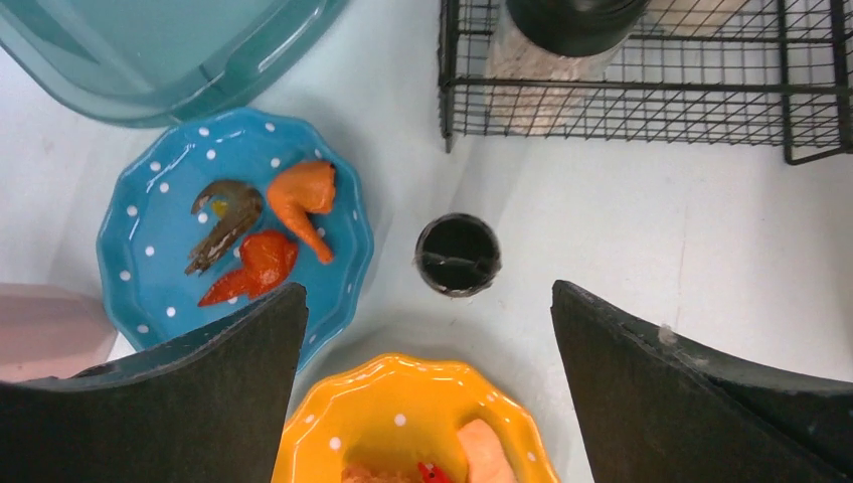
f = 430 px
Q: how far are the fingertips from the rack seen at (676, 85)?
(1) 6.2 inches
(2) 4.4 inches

(1)

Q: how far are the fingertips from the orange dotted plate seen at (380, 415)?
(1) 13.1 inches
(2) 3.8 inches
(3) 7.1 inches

(3)

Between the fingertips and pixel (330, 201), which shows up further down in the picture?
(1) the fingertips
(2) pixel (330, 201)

(1)

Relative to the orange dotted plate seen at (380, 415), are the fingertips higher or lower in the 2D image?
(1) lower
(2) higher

(2)

